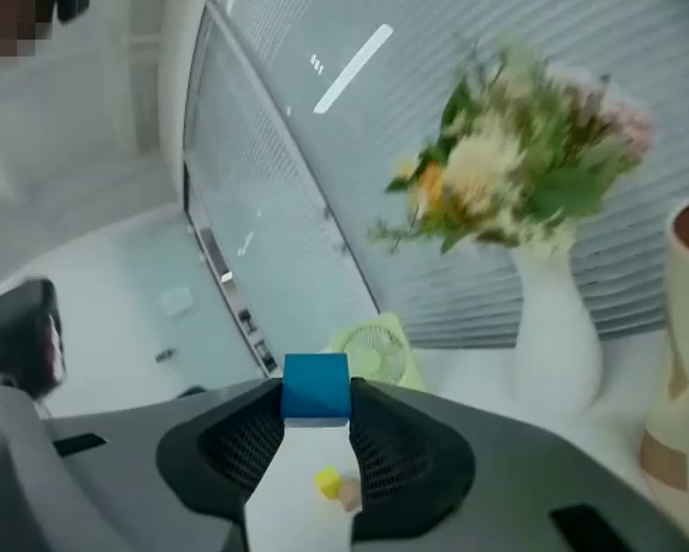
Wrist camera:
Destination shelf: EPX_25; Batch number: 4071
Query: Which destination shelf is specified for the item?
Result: The specified destination shelf is EPX_25.
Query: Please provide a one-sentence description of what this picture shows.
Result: A gripper holds a blue block above a white surface, with a flower arrangement in a white vase, a light green fan and small yellow and tan blocks nearby, in a room with glass panels.
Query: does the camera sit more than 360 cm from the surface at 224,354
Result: Nope
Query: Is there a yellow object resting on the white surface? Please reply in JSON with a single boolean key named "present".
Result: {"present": true}
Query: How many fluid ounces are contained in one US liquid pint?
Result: 16 fluid ounces
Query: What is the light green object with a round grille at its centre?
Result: A small fan
